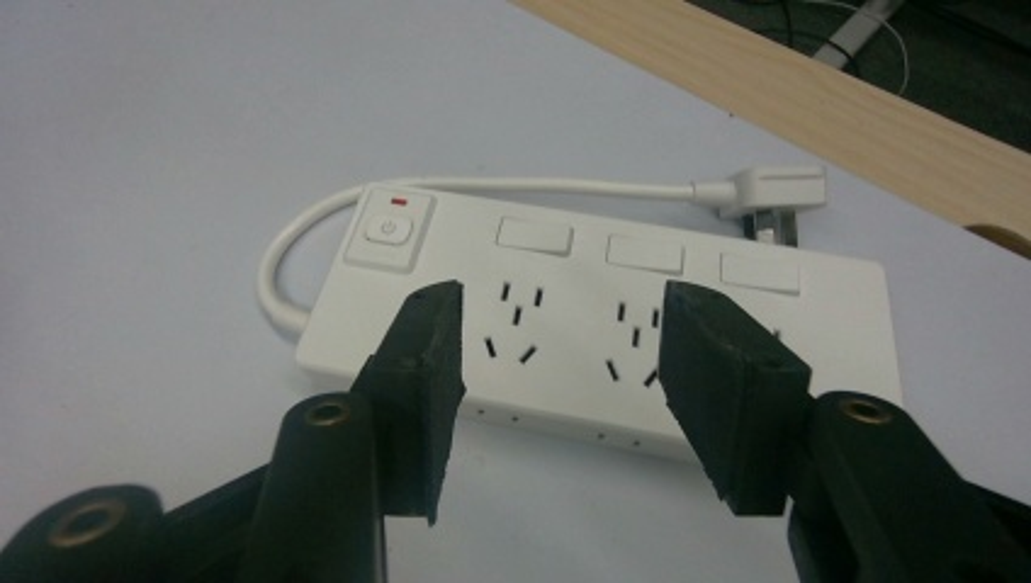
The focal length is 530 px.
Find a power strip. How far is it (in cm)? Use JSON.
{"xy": [562, 273], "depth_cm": 20.4}
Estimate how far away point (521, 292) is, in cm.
20.0
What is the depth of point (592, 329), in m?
0.193
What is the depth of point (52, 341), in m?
0.218
